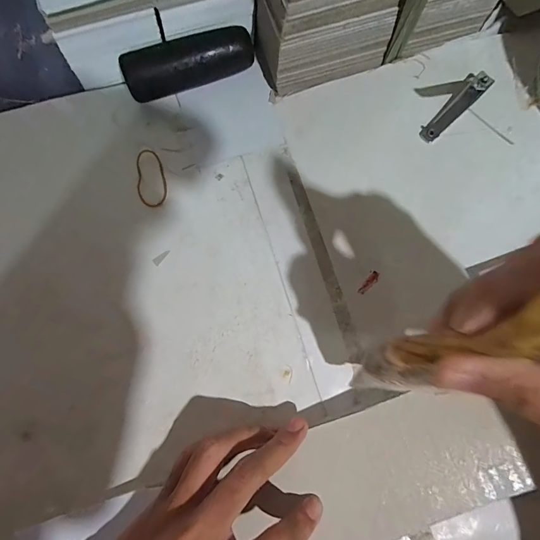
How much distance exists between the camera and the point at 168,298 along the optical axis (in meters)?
0.278

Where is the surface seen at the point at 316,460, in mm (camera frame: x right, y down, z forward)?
(31, 126, 239)

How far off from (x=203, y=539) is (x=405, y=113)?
332mm

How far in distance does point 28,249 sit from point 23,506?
0.181 metres

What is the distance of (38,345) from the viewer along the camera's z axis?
0.901 ft

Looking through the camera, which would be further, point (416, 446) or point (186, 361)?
point (186, 361)

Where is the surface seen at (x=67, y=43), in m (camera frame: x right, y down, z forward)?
(-0.152, -0.170, 0.271)

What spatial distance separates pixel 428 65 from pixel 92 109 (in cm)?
29.0

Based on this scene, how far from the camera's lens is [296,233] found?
0.284m

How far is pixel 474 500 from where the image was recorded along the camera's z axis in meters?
0.222

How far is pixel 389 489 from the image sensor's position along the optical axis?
229 millimetres

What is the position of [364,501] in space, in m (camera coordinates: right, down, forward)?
(0.060, 0.148, 0.231)

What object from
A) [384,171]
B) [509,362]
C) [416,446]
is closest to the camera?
[509,362]

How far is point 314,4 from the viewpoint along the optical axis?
9.56 inches

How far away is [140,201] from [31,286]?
0.343 feet

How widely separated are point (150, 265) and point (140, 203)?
52mm

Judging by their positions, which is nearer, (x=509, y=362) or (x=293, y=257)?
(x=509, y=362)

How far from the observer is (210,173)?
298mm

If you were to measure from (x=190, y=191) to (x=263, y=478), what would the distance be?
212mm

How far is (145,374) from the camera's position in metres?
0.266

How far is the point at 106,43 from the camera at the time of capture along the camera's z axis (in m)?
0.283

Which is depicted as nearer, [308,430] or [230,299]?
[308,430]

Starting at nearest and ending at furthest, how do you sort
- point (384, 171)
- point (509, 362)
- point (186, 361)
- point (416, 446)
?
point (509, 362) < point (416, 446) < point (186, 361) < point (384, 171)
